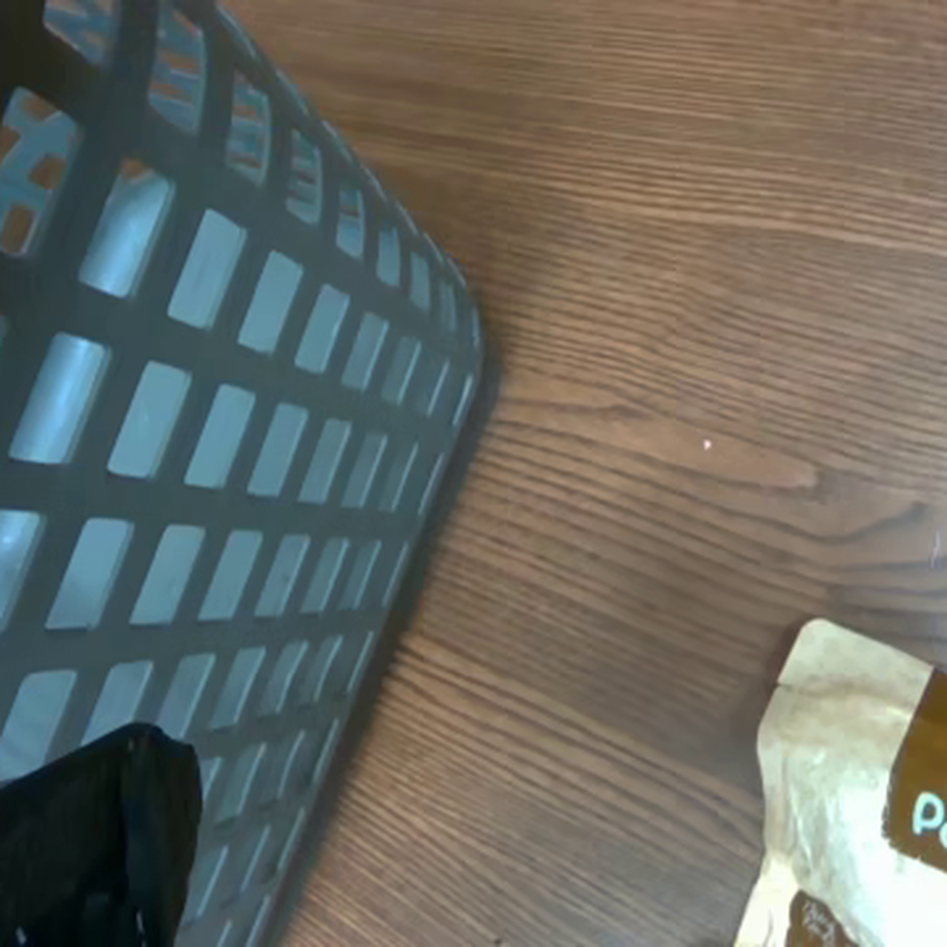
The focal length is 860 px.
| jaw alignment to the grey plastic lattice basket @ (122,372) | left by 9.8 cm, up by 1.3 cm |
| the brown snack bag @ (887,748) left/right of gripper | right |
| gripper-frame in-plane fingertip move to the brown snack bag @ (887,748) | right by 9.1 cm, down by 11.8 cm |
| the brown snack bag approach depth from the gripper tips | 12.7 cm |
